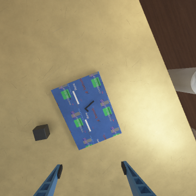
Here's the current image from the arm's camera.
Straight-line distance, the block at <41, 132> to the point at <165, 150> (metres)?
~0.431 m.

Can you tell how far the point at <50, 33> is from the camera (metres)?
~0.346 m.

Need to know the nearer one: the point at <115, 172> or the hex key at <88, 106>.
The hex key at <88, 106>.

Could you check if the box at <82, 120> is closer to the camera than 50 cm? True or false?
True.

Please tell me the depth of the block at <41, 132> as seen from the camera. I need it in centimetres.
~35.9 cm.

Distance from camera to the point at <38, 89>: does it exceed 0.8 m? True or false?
False.

